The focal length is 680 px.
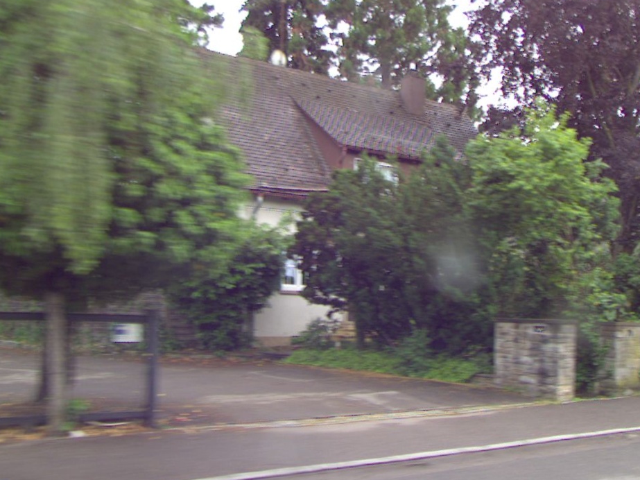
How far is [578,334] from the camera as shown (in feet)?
45.1

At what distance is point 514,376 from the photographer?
12654mm

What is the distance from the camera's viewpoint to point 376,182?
592 inches

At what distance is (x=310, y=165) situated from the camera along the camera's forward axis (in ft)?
69.5

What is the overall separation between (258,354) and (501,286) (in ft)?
22.8

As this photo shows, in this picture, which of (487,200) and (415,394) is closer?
(415,394)

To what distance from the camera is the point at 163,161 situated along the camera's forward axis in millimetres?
7242

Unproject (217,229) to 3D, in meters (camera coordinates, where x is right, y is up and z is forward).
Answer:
(-1.14, 0.11, 7.55)

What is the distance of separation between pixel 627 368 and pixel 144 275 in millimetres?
9561

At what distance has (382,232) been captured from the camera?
1342cm

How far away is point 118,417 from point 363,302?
306 inches

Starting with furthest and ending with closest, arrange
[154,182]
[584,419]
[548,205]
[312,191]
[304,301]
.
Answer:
[304,301], [312,191], [548,205], [584,419], [154,182]

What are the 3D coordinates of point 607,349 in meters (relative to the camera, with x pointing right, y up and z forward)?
(5.42, -2.00, 12.82)

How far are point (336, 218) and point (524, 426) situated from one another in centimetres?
787

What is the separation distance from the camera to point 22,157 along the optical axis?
6438 mm

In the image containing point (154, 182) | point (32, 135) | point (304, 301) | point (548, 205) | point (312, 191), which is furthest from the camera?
point (304, 301)

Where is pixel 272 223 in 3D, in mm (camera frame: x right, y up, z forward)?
(-1224, 394, 17602)

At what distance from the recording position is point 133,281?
28.8ft

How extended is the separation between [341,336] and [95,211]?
1191 cm

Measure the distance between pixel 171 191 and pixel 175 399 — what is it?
418cm

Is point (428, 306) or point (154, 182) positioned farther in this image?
point (428, 306)

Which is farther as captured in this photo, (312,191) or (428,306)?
(312,191)

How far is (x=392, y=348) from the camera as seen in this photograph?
1463 cm
